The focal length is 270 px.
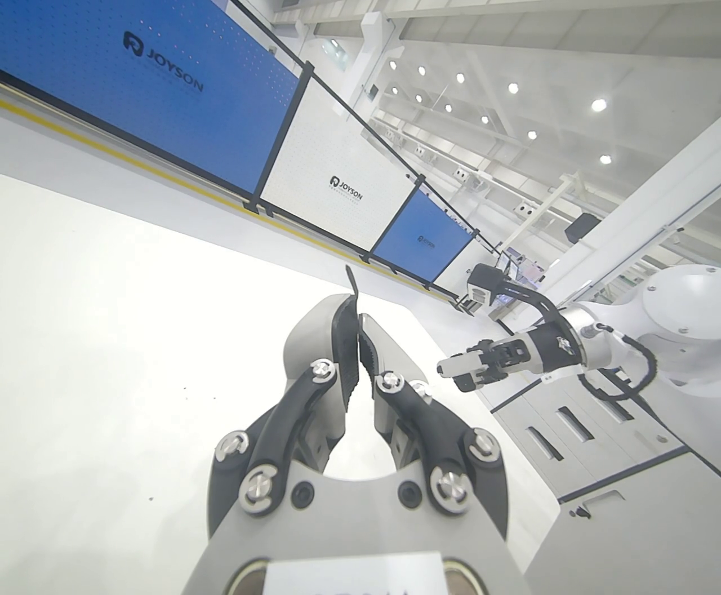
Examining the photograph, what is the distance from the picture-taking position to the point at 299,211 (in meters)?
2.140

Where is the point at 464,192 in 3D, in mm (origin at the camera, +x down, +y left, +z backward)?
(-2386, -2119, -4995)

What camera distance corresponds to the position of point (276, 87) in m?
1.595

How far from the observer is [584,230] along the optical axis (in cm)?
313.5

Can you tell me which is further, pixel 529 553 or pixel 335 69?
pixel 335 69

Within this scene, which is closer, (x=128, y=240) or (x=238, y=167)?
(x=128, y=240)

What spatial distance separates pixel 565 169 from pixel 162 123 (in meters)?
5.579

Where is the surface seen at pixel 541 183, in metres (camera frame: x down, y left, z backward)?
(-2.294, -3.240, -4.443)

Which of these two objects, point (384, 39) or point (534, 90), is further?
point (384, 39)

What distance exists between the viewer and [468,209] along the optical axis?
490.3 centimetres

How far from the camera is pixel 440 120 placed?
5.364m

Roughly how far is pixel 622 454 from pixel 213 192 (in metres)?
2.477

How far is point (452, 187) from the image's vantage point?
5.051m

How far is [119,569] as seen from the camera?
5.72 inches

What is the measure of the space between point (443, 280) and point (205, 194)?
267.4cm

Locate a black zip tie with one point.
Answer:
(352, 282)

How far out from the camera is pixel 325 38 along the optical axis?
16.503 ft

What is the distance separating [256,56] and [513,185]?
482.8 cm
